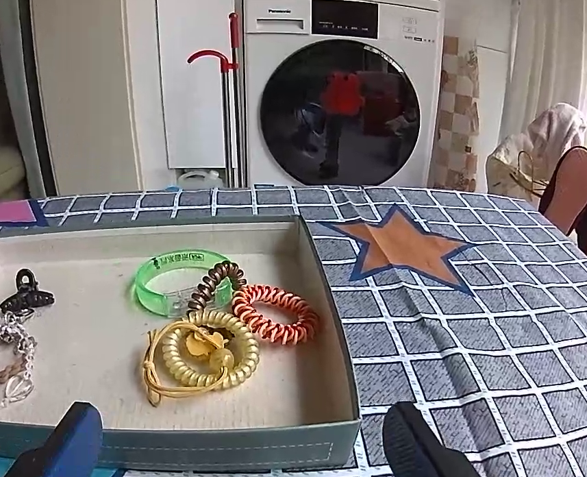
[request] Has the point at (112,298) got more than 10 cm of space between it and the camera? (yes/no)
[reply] yes
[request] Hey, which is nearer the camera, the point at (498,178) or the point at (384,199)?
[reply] point at (384,199)
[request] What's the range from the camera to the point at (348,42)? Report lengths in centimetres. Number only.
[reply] 116.8
